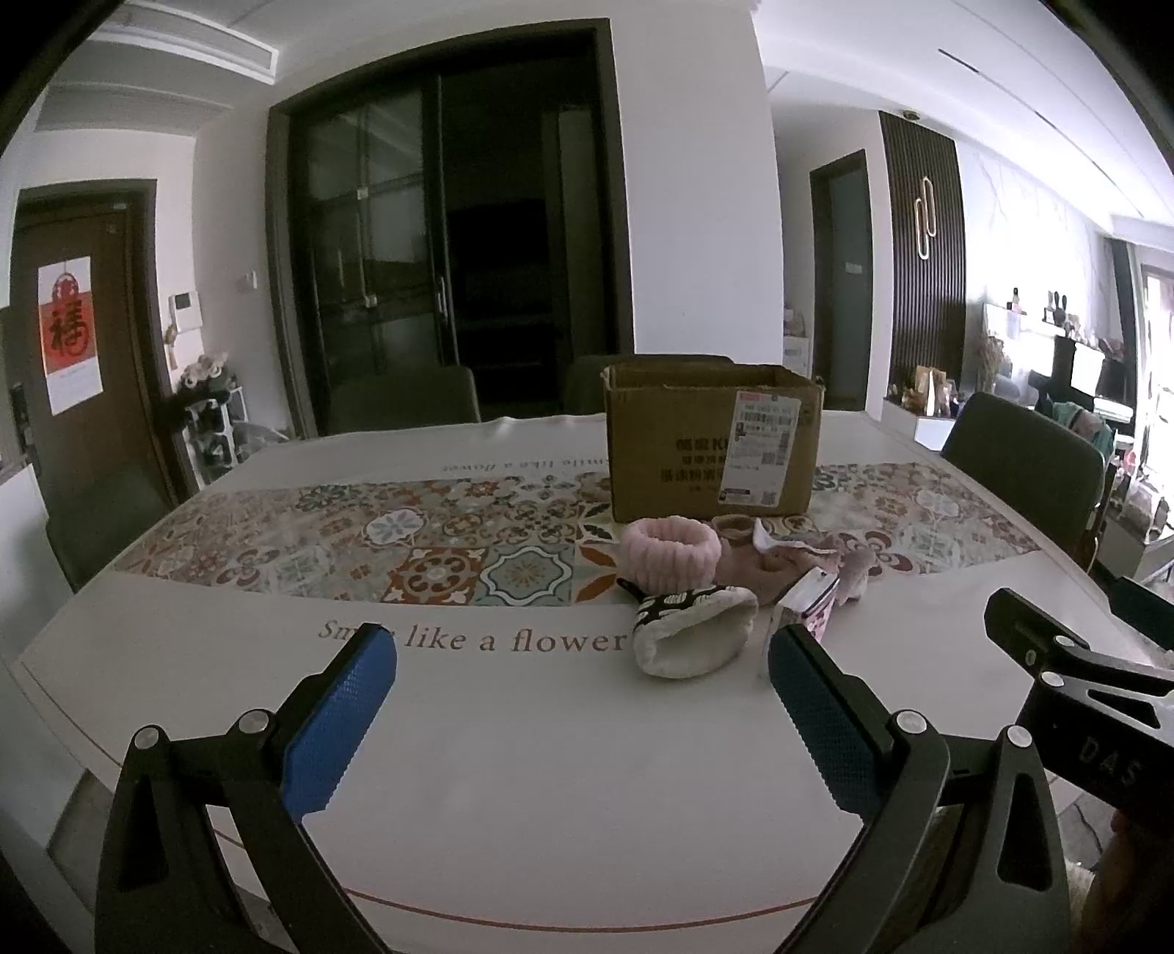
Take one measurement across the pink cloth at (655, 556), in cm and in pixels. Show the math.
True span ≈ 8.8 cm
Endpoints: (618, 559), (721, 551)
Apparent span = √((721 − 618)² + (559 − 551)²) = 103 px
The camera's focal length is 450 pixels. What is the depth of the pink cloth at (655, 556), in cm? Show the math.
Distance from the camera = focal length × true span ÷ apparent span = 450 × 8.8 ÷ 103 = 38.4 cm
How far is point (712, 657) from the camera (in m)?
0.30
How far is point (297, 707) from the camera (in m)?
0.07
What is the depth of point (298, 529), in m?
0.54
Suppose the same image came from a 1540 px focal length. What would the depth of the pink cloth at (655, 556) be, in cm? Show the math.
Distance from the camera = focal length × true span ÷ apparent span = 1540 × 8.8 ÷ 103 = 131.6 cm
